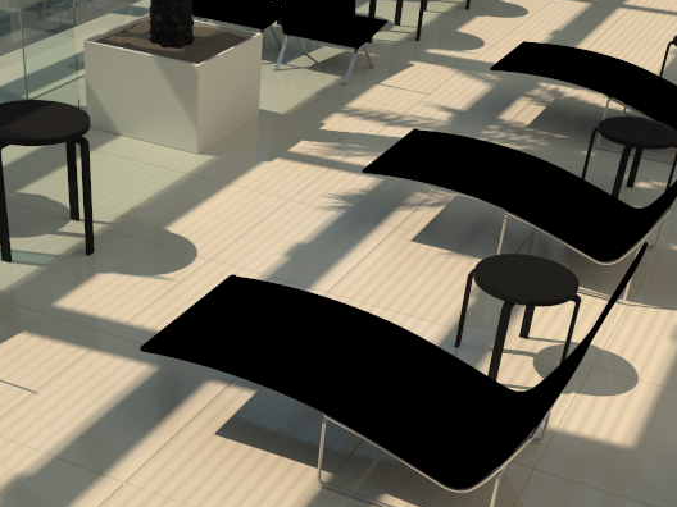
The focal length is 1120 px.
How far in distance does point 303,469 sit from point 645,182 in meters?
4.73

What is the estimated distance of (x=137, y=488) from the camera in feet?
16.6

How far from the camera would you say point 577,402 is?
607cm

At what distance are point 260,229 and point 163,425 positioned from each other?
243 cm

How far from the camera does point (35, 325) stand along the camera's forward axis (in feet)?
20.7

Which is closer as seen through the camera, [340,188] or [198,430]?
[198,430]

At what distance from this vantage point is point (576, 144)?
9.68 metres

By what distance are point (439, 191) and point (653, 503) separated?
12.2 feet

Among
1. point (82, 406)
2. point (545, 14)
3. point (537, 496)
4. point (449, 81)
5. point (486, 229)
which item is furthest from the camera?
point (545, 14)

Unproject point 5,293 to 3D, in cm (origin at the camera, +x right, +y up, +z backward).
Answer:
(-196, -22, -663)

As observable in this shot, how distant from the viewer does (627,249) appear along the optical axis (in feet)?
23.1

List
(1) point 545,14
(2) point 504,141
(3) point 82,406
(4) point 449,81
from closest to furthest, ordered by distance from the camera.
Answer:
1. (3) point 82,406
2. (2) point 504,141
3. (4) point 449,81
4. (1) point 545,14

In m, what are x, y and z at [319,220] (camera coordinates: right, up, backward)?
(-0.13, 0.21, -7.93)

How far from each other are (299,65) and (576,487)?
21.2 feet

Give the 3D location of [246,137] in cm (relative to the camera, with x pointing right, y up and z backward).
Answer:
(-73, 87, -924)

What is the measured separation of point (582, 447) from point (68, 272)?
10.7 ft

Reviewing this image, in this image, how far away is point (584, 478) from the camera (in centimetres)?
544

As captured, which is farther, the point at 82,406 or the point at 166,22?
the point at 166,22

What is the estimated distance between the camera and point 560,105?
1052 cm

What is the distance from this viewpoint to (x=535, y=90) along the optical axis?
35.6 ft

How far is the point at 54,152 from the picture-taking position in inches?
341

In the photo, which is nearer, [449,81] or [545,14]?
[449,81]

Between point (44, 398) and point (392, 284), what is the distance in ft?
7.96
